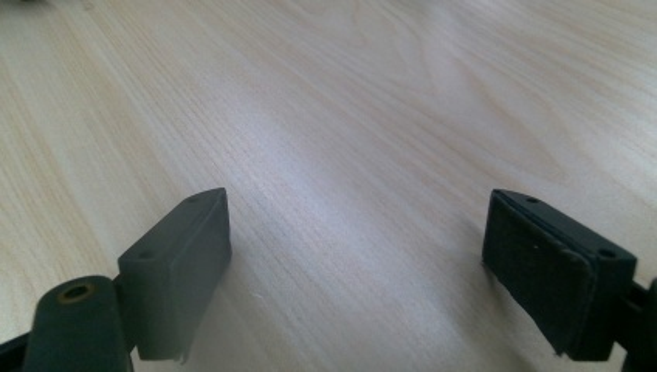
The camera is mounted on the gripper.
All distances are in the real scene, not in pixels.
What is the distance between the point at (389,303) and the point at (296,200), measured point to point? As the crow flies, the point at (389,303) to the point at (296,200) is 4.3 centimeters.
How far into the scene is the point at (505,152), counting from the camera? Measured from the camera, the point at (505,152) is 12.2 centimeters away.
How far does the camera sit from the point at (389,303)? Measured from the camera, the point at (389,303) is 9.7 centimeters away.
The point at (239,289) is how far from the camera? Along the camera's viewing axis, the point at (239,289) is 9.9 centimeters out.
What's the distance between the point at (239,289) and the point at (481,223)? The point at (239,289) and the point at (481,223) sit about 7.8 centimeters from each other.
